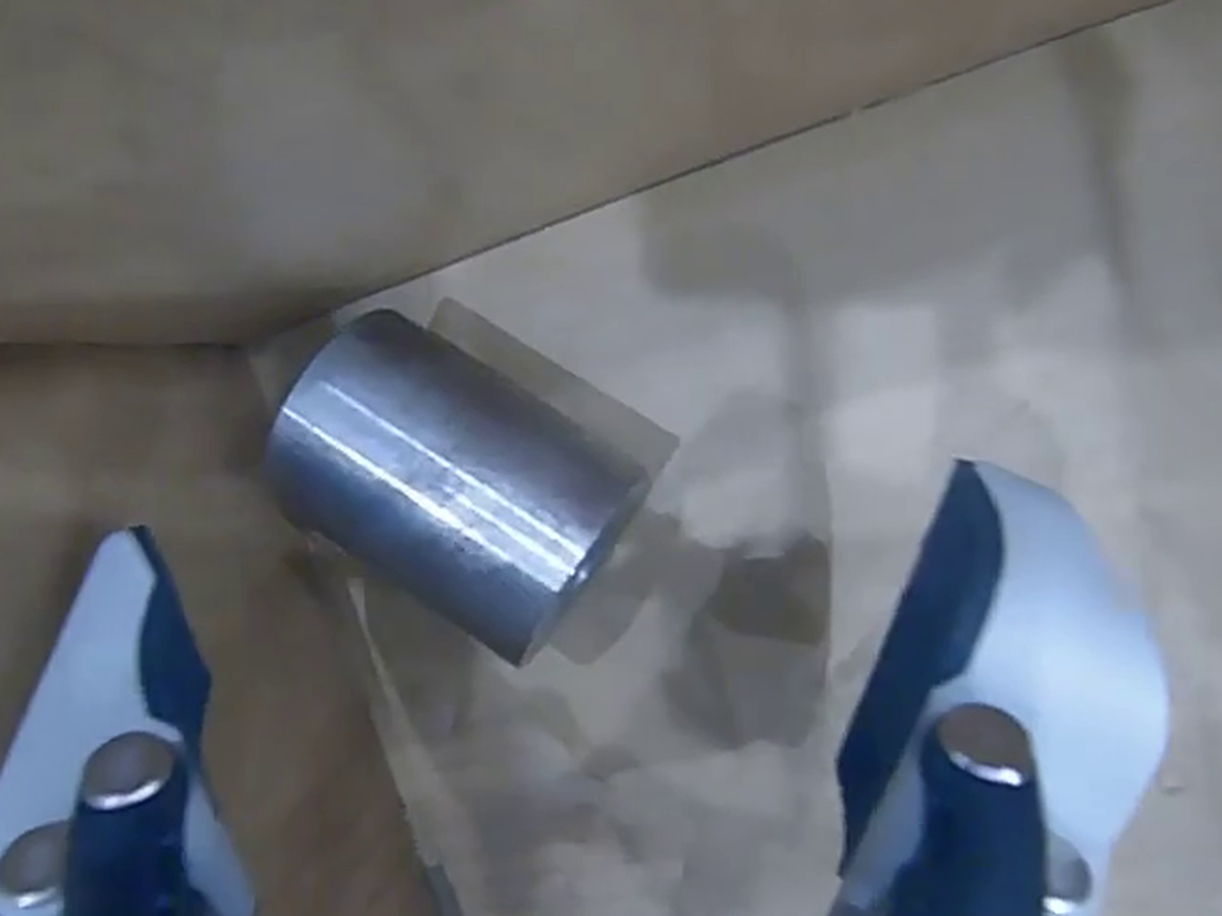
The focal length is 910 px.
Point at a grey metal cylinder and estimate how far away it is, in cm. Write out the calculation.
Position in the image: (408, 451)
Opposite edges: (297, 380), (591, 574)
Span in pixels = √((591 − 297)² + (574 − 380)²) = 352 px
Actual span ≈ 5.3 cm
Distance from the camera = focal length × actual span / span in pixels = 910 × 5.3 / 352 = 13.7 cm
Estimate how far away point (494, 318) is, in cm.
17.3
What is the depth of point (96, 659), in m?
0.10
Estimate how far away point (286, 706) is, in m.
0.17
